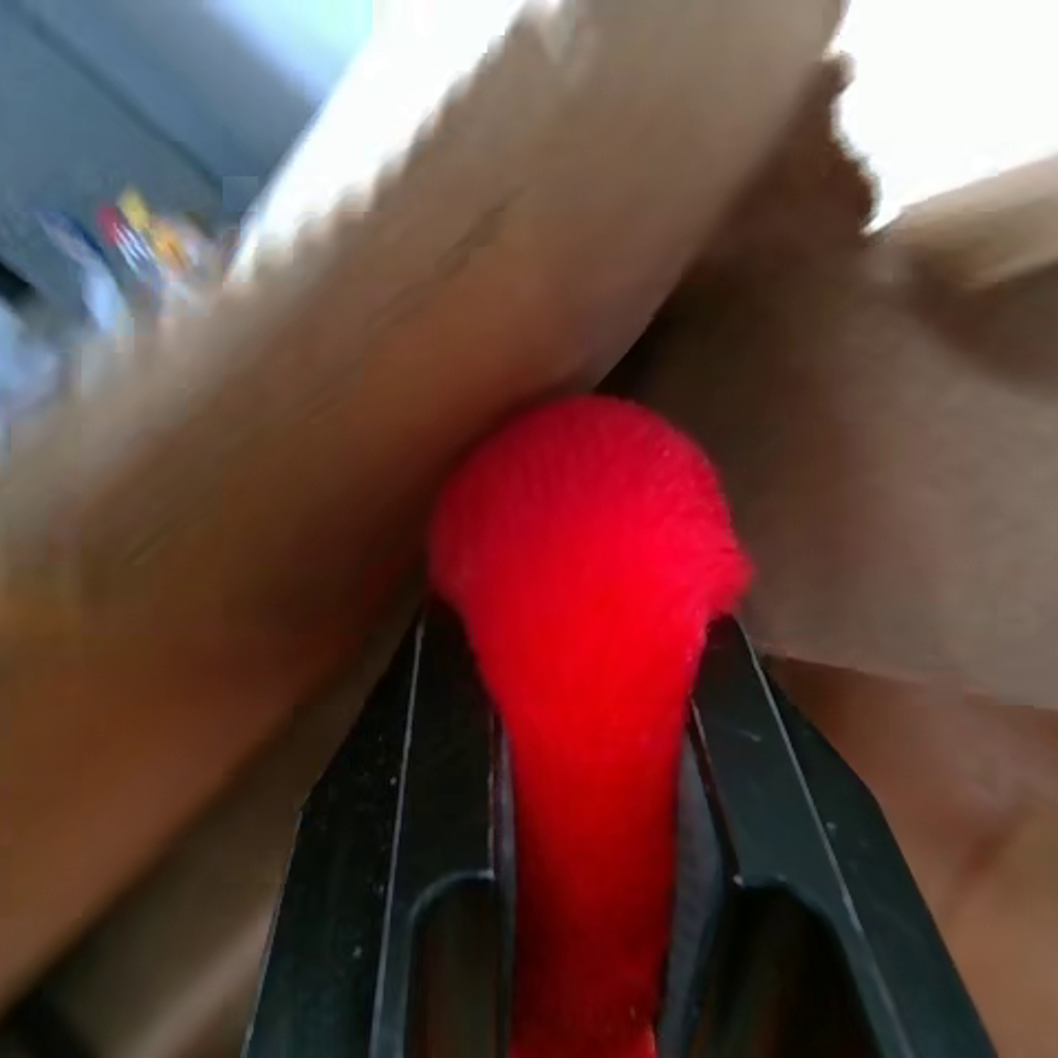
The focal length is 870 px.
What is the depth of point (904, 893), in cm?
5.9
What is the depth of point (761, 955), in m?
0.06
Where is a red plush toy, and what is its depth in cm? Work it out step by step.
Position in the image: (591, 574)
Endpoints: (561, 400), (658, 981)
Size in pixels = √((658 - 561)² + (981 - 400)²) = 589 px
Actual size ≈ 4.9 cm
Distance = focal length × actual size / size in pixels = 870 × 4.9 / 589 = 7.2 cm
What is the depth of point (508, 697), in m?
0.07
